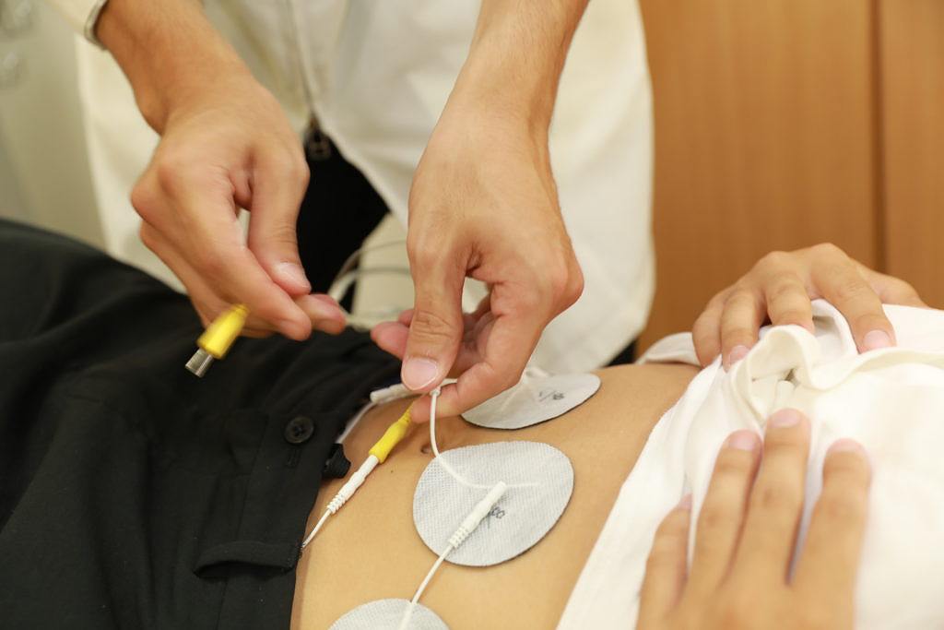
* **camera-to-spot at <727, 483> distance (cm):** 51.6
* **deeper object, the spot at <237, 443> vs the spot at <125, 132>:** spot at <125, 132>
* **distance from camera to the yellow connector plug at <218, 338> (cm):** 59.7
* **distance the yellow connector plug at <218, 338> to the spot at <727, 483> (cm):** 24.4
